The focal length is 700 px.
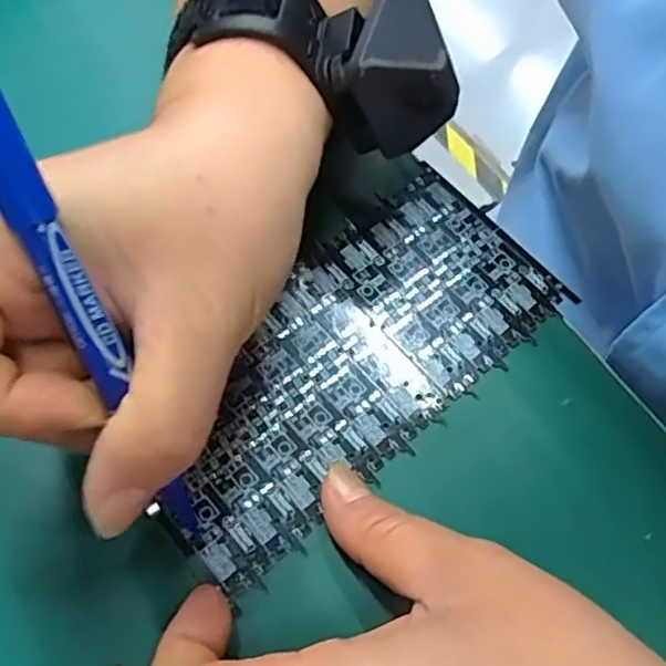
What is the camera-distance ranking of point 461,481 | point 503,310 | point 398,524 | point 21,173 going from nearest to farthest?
1. point 21,173
2. point 398,524
3. point 461,481
4. point 503,310

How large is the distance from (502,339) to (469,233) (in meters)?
0.045

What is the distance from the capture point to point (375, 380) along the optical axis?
239mm

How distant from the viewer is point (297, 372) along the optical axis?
23.7 cm

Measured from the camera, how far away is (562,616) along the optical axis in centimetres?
15.8

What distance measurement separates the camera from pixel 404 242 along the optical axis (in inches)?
10.41

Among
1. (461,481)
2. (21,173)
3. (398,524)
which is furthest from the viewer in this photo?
(461,481)

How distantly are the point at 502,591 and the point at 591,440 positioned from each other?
0.087 m

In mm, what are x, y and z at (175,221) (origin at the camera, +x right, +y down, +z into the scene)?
(-38, -27, 167)

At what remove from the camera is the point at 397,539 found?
19.1 centimetres

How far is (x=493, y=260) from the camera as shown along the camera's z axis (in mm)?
265

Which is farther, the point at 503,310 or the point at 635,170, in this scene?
the point at 503,310

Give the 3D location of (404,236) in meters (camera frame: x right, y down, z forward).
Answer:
(0.027, -0.037, 0.266)

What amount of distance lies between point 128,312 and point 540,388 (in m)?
0.146

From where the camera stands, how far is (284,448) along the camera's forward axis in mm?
225

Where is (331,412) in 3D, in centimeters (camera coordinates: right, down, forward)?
(-0.1, 2.6, 23.2)

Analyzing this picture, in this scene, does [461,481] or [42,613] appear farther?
[461,481]

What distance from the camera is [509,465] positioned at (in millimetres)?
231

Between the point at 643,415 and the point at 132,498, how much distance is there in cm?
17.1

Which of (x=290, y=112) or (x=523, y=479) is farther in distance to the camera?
(x=523, y=479)

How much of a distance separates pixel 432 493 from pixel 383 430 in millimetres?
25

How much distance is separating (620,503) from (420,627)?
3.91 inches

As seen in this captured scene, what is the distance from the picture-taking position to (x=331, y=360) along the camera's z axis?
0.241 meters
